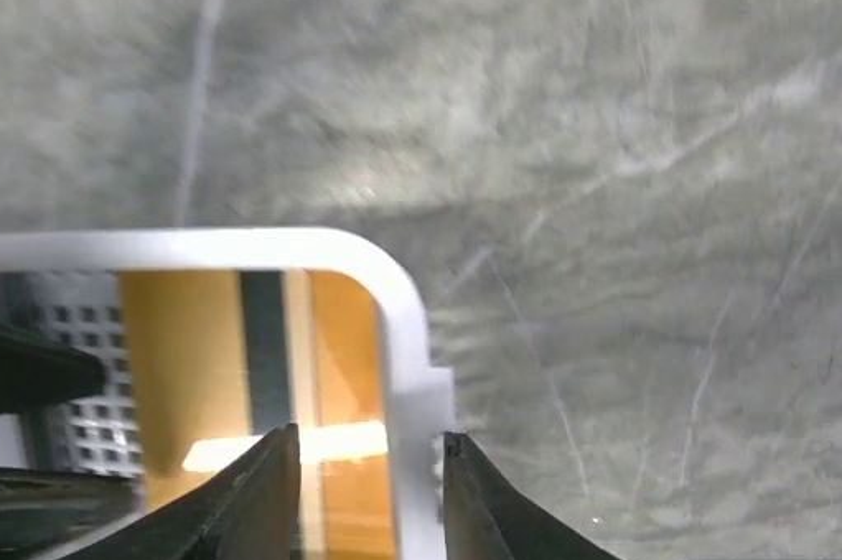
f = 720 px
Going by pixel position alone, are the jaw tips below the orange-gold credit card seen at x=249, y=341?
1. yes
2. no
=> 1
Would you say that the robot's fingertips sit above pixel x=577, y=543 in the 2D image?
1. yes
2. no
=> 1
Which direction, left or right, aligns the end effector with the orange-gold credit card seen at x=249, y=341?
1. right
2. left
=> 2
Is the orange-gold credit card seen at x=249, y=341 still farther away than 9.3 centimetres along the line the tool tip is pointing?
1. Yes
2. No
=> 2
